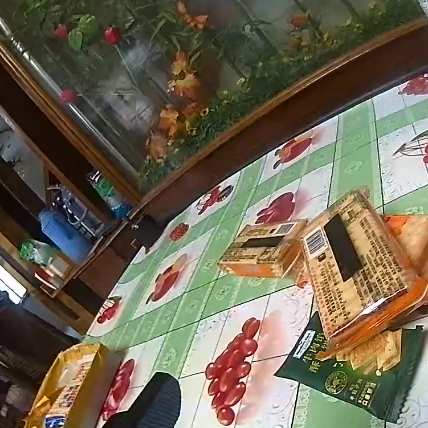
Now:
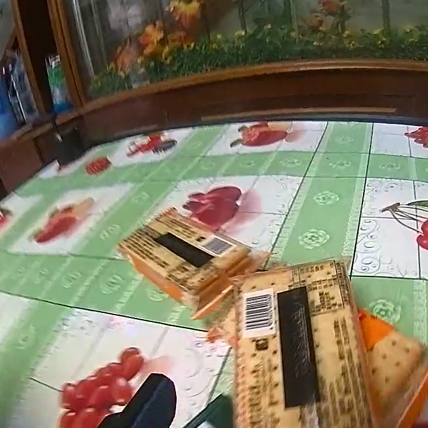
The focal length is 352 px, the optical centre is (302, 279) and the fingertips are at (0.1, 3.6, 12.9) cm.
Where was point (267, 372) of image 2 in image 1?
[328, 270]
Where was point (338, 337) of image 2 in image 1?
[364, 228]
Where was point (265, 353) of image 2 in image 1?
[325, 260]
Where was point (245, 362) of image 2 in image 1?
[314, 272]
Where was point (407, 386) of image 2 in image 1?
out of view
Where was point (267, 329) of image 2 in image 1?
[322, 248]
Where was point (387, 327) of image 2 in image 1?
[406, 217]
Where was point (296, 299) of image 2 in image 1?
[335, 224]
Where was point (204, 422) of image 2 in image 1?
[306, 331]
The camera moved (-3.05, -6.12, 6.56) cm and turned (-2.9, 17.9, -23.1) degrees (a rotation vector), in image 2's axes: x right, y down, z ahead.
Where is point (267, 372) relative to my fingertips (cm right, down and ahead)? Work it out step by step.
In image 1: (328, 270)
Lens distortion: small
Corrected for the turn = (328, 270) rotated by (2.9, -17.9, 23.1) degrees = (225, 241)
Shift in y = 241 - 372 = -131 px
Pixels from centre = 241 - 279 = -38 px
Depth = (focal length * move down - pixels from centre * move ahead) / shift = (352 * (-6.12) - (-38) * 6.56) / (-131) = (-2154.24 - (-249.28)) / (-131) = -1904.96 / (-131) = 14.5 cm
Right of the camera = (x - centre x) * depth / focal length = (267 - 302) * 14.5 / 352 = -1.4 cm
Down from the camera = (y - centre y) * depth / focal length = (372 - 279) * 14.5 / 352 = 3.8 cm
Offset = (right, down, depth) - fingertips = (-1.4, 3.8, 14.5) - (0.1, 3.6, 12.9) = (-1.5, 0.2, 1.6) cm
Would closing now pinch that exact spot? maybe
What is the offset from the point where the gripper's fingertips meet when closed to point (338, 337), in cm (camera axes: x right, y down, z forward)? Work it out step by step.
In image 1: (364, 228)
Lens distortion: small
Corrected for the turn = (364, 228) rotated by (2.9, -17.9, 23.1) degrees = (275, 217)
Shift in y = 217 - 337 = -120 px
Pixels from centre = 217 - 279 = -62 px
Depth = (focal length * move down - pixels from centre * move ahead) / shift = (352 * (-6.12) - (-62) * 6.56) / (-120) = (-2154.24 - (-406.72)) / (-120) = -1747.52 / (-120) = 14.6 cm
Right of the camera = (x - centre x) * depth / focal length = (338 - 302) * 14.6 / 352 = 1.5 cm
Down from the camera = (y - centre y) * depth / focal length = (337 - 279) * 14.6 / 352 = 2.4 cm
Offset = (right, down, depth) - fingertips = (1.5, 2.4, 14.6) - (0.1, 3.6, 12.9) = (1.4, -1.2, 1.7) cm
Would closing now pinch that exact spot? no
